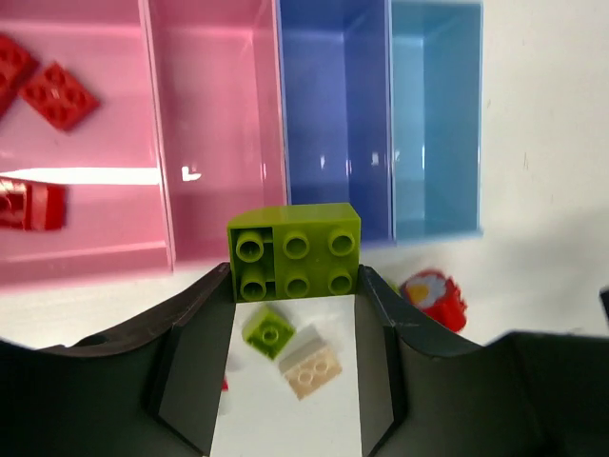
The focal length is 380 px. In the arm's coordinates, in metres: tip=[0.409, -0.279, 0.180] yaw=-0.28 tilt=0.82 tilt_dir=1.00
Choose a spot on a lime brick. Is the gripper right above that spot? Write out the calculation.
Lime brick: pixel (295, 251)
Spot straight below the gripper: (289, 273)
Gap right in the image ≈ -0.004 m
Gap up in the image ≈ 0.012 m
Image right, in the arm's axes = (cos(yaw), sin(yaw)) = (cos(-0.28), sin(-0.28)) = (0.961, -0.276)
Image up, in the arm's axes = (-sin(yaw), cos(yaw)) = (0.276, 0.961)
Move = gap right × image right + gap up × image up = -0.004 × (0.961, -0.276) + 0.012 × (0.276, 0.961) = (-0.001, 0.013) m
Target = tip + move = (0.409, -0.279) + (-0.001, 0.013) = (0.408, -0.266) m
Length of the move = √((-0.001)² + 0.013²) = 0.013 m
Lined up (within 0.02 m)? 0.013 < 0.02, so yes
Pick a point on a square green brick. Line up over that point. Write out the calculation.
Square green brick: pixel (267, 332)
Spot straight below the gripper: (289, 273)
Gap right in the image ≈ 0.023 m, ignoring height (the point only appears left of the landing spot because of the viewpoint)
Gap up in the image ≈ -0.082 m
Image right, in the arm's axes = (cos(yaw), sin(yaw)) = (cos(-0.28), sin(-0.28)) = (0.961, -0.276)
Image up, in the arm's axes = (-sin(yaw), cos(yaw)) = (0.276, 0.961)
Move = gap right × image right + gap up × image up = 0.023 × (0.961, -0.276) + (-0.082) × (0.276, 0.961) = (-0.001, -0.085) m
Target = tip + move = (0.409, -0.279) + (-0.001, -0.085) = (0.408, -0.364) m
Length of the move = √((-0.001)² + (-0.085)²) = 0.085 m
Lined up to begin with (within 0.02 m)? 0.085 ≥ 0.02, so no
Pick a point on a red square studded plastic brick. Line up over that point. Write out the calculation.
Red square studded plastic brick: pixel (53, 92)
Spot straight below the gripper: (289, 273)
Gap right in the image ≈ -0.120 m
Gap up in the image ≈ 0.095 m
Image right, in the arm's axes = (cos(yaw), sin(yaw)) = (cos(-0.28), sin(-0.28)) = (0.961, -0.276)
Image up, in the arm's axes = (-sin(yaw), cos(yaw)) = (0.276, 0.961)
Move = gap right × image right + gap up × image up = -0.120 × (0.961, -0.276) + 0.095 × (0.276, 0.961) = (-0.089, 0.124) m
Target = tip + move = (0.409, -0.279) + (-0.089, 0.124) = (0.320, -0.155) m
Length of the move = √((-0.089)² + 0.124²) = 0.153 m
Lined up to begin with (within 0.02 m)? 0.153 ≥ 0.02, so no
